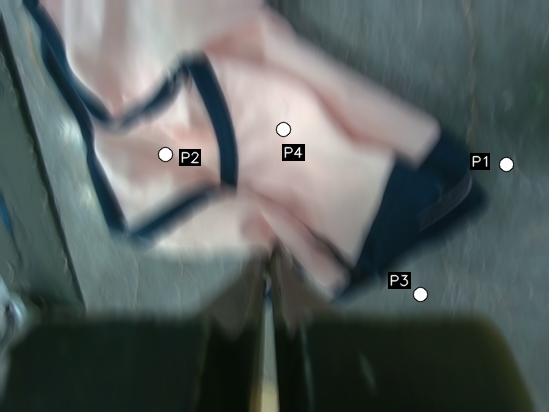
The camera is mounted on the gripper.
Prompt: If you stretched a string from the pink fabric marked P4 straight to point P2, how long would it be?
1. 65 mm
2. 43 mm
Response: 1.

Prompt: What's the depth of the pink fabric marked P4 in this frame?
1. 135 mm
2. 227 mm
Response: 1.

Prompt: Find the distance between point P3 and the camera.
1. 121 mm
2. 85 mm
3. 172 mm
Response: 3.

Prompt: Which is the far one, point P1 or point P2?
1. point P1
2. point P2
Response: 2.

